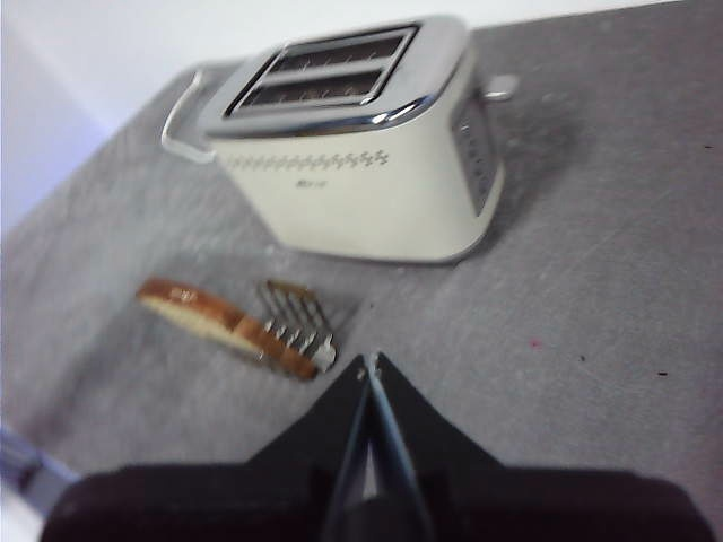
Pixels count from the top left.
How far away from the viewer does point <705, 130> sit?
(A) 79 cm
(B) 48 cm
B
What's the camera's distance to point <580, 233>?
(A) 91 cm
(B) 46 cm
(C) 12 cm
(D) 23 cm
B
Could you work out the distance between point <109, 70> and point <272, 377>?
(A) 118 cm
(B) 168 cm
A
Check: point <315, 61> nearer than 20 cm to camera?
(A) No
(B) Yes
A
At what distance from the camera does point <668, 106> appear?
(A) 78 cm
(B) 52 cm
B
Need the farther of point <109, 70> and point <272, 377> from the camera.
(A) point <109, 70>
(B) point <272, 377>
A
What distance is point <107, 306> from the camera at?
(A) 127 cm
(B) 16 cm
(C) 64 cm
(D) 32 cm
C
